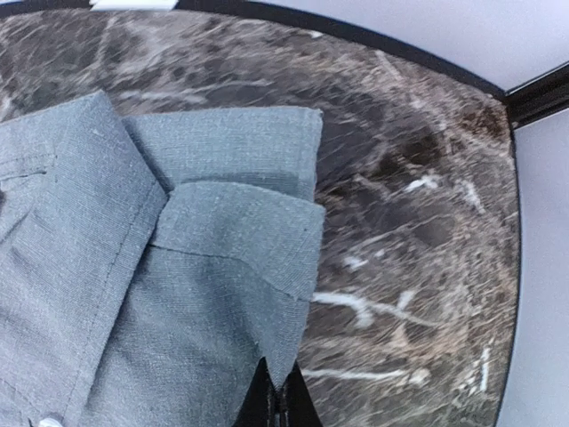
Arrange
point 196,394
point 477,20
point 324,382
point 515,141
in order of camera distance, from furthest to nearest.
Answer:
point 515,141
point 477,20
point 324,382
point 196,394

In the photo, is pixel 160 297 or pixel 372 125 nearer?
pixel 160 297

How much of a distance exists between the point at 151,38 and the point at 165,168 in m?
0.10

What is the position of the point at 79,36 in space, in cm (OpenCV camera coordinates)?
(-12.0, -10.8, 13.7)

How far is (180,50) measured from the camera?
5.92 inches

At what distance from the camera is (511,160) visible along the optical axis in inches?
8.04

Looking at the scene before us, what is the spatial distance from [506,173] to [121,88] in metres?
0.28

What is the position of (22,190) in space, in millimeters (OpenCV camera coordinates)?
(-118, -11, 107)

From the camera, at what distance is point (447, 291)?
17.1 cm

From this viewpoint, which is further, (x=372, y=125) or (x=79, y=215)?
(x=372, y=125)

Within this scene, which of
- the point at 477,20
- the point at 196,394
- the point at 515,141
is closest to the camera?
the point at 196,394

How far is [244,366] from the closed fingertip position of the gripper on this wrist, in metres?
0.02

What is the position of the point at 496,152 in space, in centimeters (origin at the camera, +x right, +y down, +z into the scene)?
(17.8, -5.0, 19.9)

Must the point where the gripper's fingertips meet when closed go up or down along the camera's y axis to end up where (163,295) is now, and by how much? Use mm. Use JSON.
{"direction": "up", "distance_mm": 21}

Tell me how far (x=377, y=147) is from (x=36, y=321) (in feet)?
0.66

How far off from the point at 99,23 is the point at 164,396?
0.20 metres

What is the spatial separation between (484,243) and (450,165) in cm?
6.2

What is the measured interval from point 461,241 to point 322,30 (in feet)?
0.57

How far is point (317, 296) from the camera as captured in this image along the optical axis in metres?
0.15

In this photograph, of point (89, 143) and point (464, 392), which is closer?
point (89, 143)

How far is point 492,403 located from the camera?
0.573ft

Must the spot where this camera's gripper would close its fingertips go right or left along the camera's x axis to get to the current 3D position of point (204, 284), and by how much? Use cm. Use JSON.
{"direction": "left", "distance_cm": 2.7}

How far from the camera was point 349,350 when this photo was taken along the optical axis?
0.499 feet

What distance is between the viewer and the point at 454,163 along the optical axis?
185mm

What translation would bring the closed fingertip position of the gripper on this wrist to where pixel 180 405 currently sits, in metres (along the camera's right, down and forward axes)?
(-0.038, 0.022, 0.005)

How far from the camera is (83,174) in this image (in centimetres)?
10.1

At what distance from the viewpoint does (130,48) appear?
0.14 meters
